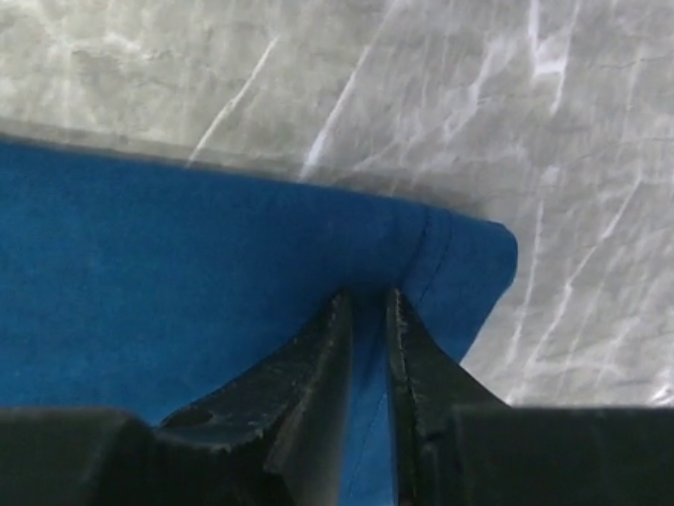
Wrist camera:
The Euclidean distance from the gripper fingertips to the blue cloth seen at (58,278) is 7 centimetres.
